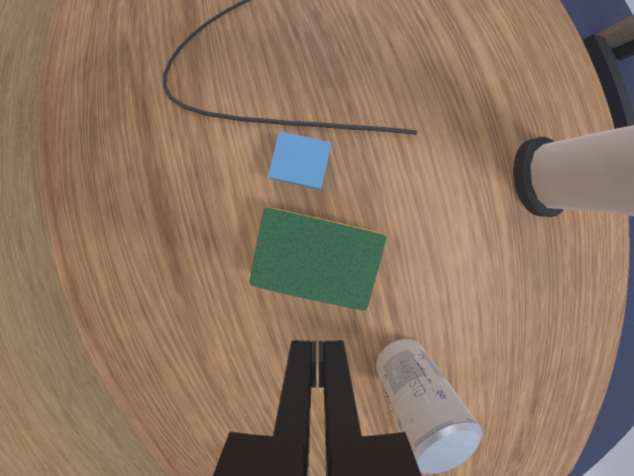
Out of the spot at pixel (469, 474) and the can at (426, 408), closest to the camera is the can at (426, 408).
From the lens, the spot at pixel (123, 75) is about 22 centimeters away.
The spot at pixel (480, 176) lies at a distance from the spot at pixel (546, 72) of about 20 centimeters.
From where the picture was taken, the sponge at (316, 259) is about 21 centimeters away.
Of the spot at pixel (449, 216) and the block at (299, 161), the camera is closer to the block at (299, 161).
